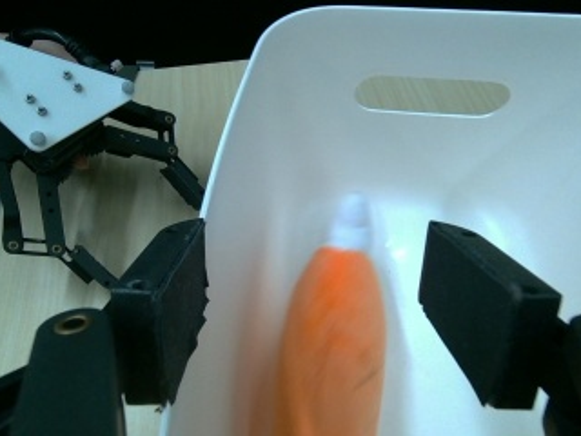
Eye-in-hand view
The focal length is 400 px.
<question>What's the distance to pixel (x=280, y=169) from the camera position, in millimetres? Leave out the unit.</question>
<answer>253</answer>
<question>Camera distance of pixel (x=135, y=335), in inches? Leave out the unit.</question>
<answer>2.6</answer>
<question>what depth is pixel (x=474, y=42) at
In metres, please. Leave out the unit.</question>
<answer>0.201</answer>
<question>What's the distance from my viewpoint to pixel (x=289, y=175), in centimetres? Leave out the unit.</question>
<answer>26.5</answer>
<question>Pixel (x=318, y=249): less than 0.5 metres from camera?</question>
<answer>yes</answer>
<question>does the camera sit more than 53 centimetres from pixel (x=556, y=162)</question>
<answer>no</answer>
